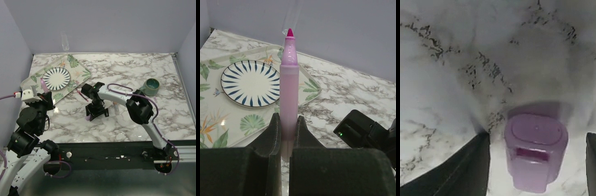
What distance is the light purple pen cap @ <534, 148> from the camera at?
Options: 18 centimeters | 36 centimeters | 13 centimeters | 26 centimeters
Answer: 13 centimeters
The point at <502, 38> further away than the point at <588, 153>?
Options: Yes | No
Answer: No
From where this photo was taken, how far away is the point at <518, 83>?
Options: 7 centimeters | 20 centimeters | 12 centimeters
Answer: 12 centimeters
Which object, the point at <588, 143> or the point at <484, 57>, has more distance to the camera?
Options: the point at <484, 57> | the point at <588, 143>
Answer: the point at <588, 143>
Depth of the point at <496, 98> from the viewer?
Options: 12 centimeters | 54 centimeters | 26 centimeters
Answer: 12 centimeters
